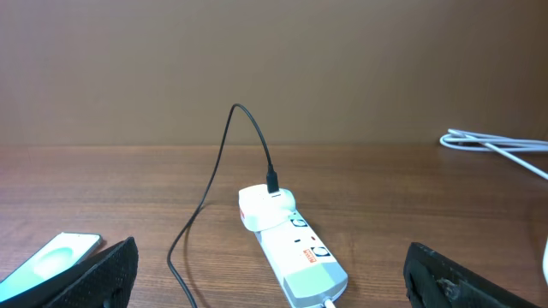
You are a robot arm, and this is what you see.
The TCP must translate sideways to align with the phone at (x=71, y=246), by 259 millimetres left.
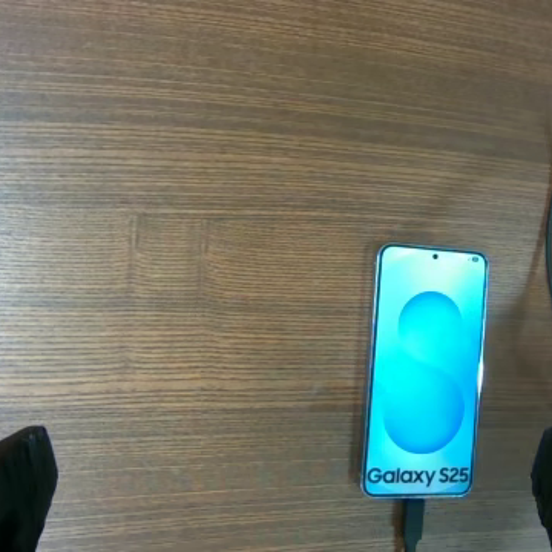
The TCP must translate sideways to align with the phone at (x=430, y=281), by 76 millimetres right.
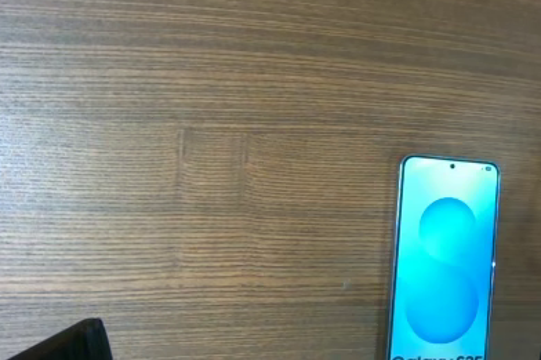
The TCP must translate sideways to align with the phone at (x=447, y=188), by 76 millimetres right.
